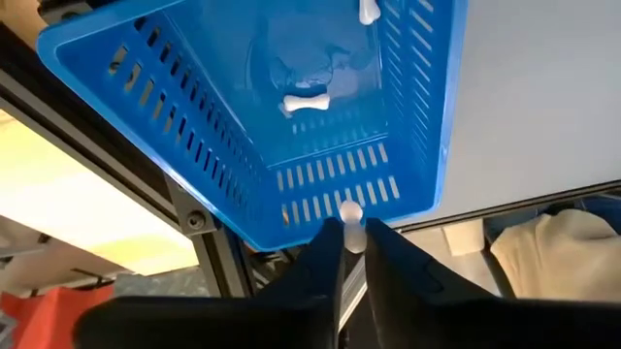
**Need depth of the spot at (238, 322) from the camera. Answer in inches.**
approximately 1.4 inches

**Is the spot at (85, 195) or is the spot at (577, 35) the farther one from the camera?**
the spot at (85, 195)

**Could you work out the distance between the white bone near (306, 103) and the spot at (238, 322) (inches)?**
approximately 6.1 inches

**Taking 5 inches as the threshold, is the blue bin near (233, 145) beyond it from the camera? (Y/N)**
Y

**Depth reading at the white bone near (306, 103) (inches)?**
approximately 7.0 inches

